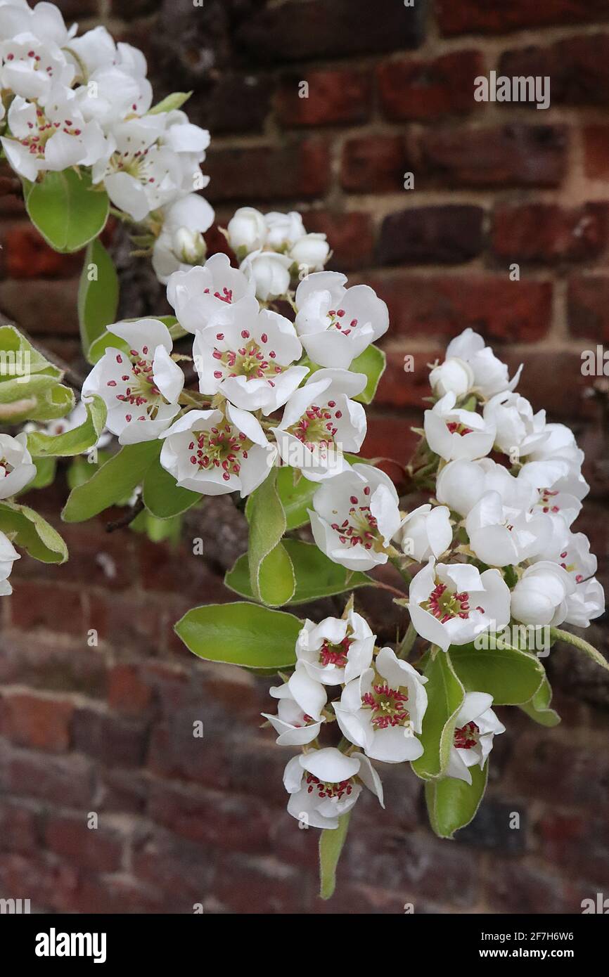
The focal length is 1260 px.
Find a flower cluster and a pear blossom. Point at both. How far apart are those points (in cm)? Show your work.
Flower cluster: pixel (243, 379), depth ≈ 33.8 cm
Pear blossom: pixel (138, 381), depth ≈ 37.5 cm
Offset in the image plane ≈ 3.3 cm
Depth offset = 37.5 - 33.8 = 3.7 cm
Distance = √(offset in the image plane² + depth offset²) = √(3.3² + 3.7²) = 5.0 cm
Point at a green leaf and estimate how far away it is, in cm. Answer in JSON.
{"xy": [304, 573], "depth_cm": 40.5}
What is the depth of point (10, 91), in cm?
42.2
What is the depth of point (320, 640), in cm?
36.7
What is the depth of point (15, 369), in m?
0.348
